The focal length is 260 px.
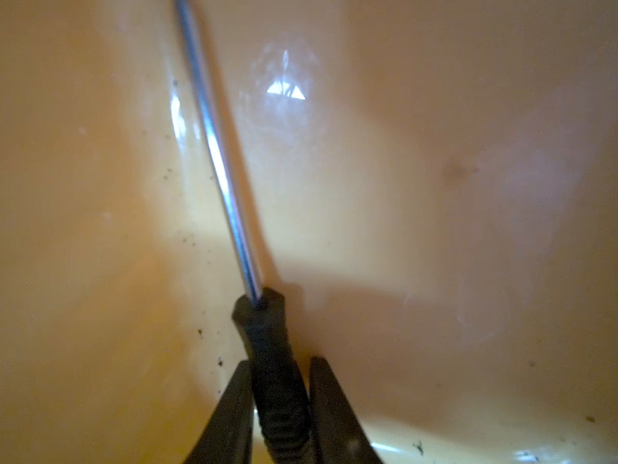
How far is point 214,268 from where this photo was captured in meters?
0.089

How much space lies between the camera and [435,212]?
7.3 cm

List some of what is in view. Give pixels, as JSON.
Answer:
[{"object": "screwdriver", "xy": [265, 333]}]

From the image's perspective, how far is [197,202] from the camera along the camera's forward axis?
0.080 metres

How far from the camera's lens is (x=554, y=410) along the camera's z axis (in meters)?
0.091

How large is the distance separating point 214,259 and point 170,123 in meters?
0.042

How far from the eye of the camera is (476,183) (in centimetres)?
6.9

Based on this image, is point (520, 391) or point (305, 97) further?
point (520, 391)

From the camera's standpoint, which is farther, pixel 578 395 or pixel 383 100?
pixel 578 395

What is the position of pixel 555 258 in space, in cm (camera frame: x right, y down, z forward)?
(6.2, 0.6, 7.4)

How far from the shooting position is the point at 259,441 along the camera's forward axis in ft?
0.328

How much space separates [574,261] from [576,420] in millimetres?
53

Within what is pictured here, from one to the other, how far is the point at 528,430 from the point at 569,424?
0.011 metres

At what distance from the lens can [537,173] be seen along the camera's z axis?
0.067 metres

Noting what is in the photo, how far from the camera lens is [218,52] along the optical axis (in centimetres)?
6.1

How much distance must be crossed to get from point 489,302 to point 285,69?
0.082 metres

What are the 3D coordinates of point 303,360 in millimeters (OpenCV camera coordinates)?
(-3, 44, 97)
